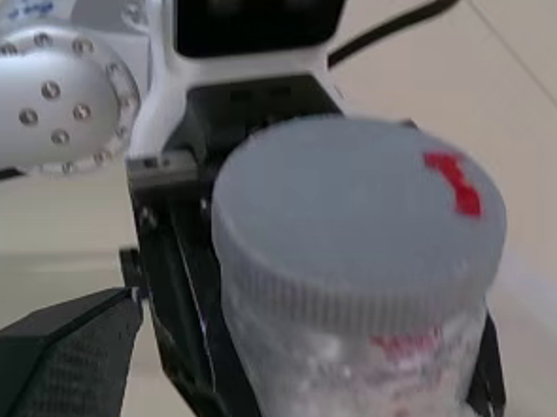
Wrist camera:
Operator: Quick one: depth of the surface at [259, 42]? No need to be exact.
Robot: 18 cm.
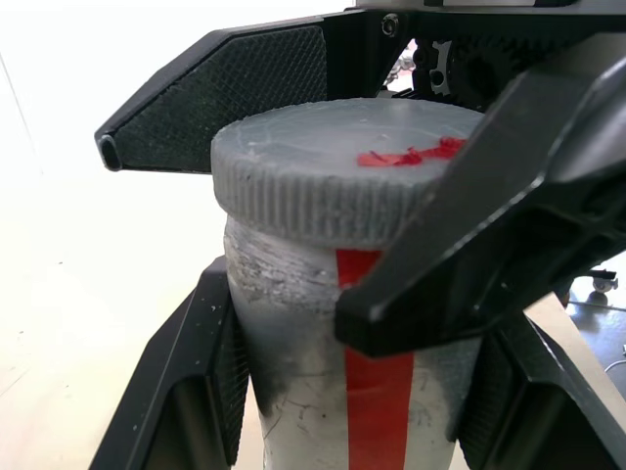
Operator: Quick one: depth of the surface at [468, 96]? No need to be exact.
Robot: 10 cm.
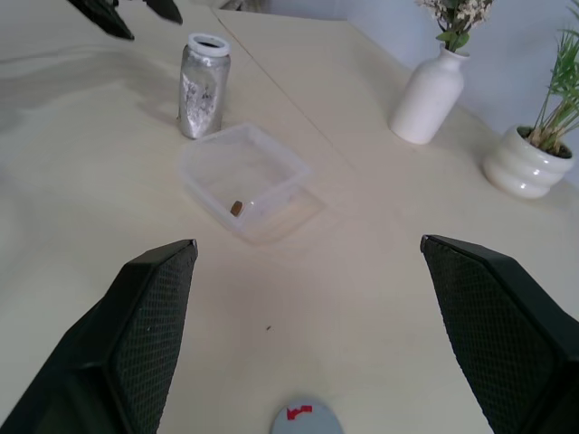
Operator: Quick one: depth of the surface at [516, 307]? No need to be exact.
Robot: 6 cm.
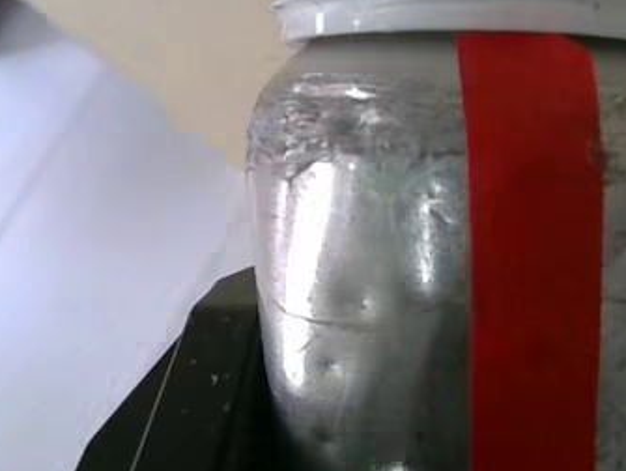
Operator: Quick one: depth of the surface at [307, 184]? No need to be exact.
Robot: 6 cm.
